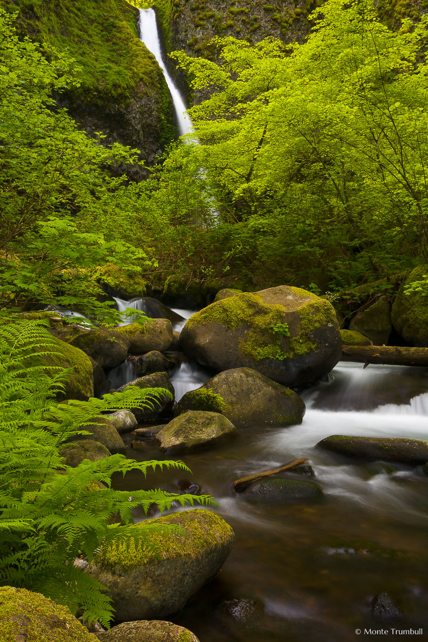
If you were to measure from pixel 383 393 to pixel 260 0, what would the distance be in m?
28.1

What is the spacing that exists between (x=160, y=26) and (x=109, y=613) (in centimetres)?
3857

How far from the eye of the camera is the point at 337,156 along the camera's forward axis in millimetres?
10156

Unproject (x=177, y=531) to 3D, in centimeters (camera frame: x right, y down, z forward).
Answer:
(-26, 150, 269)

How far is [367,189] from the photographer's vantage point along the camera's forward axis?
9930mm

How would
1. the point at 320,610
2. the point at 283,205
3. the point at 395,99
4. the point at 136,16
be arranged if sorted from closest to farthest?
the point at 320,610 < the point at 395,99 < the point at 283,205 < the point at 136,16

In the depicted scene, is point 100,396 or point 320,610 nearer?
point 320,610

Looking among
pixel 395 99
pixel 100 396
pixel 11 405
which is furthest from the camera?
pixel 395 99

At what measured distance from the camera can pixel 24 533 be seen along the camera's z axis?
155 cm

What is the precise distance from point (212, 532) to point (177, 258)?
11743mm

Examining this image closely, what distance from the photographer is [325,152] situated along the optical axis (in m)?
10.3

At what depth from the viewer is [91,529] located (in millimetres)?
1525

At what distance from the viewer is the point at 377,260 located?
37.9 ft

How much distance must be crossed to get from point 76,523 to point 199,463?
4.08 meters

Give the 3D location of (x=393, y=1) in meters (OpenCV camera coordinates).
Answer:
(9.03, -16.05, 19.00)

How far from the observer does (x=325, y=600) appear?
2.85 metres

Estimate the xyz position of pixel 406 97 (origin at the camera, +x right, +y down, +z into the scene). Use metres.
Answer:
(5.15, -5.96, 10.12)

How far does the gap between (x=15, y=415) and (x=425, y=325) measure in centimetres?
931

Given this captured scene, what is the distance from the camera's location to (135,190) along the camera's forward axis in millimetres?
13500

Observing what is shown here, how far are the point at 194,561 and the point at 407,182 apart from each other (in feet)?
28.9

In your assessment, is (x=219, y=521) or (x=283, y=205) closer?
(x=219, y=521)

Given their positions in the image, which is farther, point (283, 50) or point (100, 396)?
point (283, 50)

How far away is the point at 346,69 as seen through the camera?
11781mm
